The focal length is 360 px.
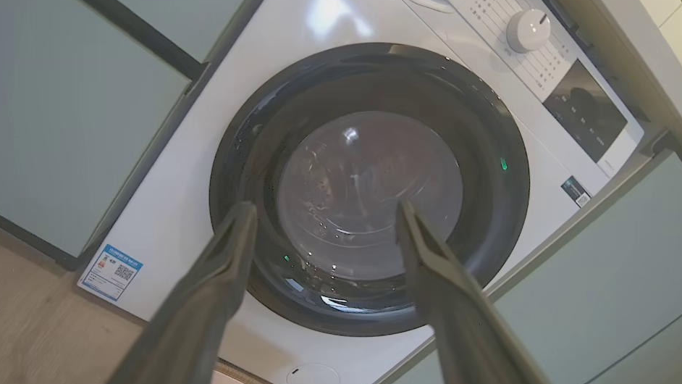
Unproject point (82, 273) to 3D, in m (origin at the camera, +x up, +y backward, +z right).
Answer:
(-0.144, -0.622, -0.455)

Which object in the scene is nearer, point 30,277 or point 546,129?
point 546,129

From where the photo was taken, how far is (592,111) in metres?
0.52

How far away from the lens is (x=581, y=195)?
58.1cm

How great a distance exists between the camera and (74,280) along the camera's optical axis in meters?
0.65

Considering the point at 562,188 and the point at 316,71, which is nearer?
the point at 316,71

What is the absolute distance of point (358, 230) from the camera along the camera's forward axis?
24.08 inches

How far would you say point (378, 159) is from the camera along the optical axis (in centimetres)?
55.4

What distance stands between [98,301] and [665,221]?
1.04 m

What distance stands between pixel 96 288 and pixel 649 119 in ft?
3.22

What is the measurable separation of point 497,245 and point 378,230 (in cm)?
18.9

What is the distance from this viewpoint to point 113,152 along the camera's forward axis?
51.4 centimetres

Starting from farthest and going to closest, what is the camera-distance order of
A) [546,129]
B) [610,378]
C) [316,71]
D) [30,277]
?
1. [610,378]
2. [30,277]
3. [546,129]
4. [316,71]

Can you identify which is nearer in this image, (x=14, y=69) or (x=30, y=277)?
(x=14, y=69)

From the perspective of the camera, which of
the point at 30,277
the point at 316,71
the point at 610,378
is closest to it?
the point at 316,71

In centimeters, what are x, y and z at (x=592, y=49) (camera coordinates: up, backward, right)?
(20.1, -49.0, 35.6)

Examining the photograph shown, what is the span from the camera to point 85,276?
0.62m

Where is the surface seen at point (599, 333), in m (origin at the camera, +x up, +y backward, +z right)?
(-0.300, -0.765, 0.546)

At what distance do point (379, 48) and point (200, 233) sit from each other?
0.40 metres

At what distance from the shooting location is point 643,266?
67.9cm

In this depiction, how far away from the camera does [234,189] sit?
1.710 ft

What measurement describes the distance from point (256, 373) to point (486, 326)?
793mm

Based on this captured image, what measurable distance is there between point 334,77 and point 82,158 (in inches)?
15.46
